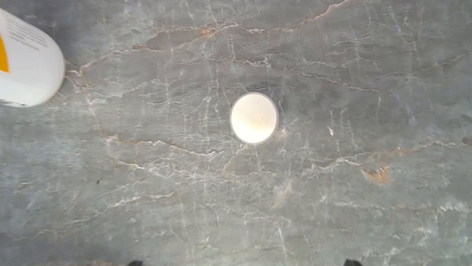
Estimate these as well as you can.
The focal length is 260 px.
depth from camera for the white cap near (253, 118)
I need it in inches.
8.4
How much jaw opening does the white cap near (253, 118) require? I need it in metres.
0.039
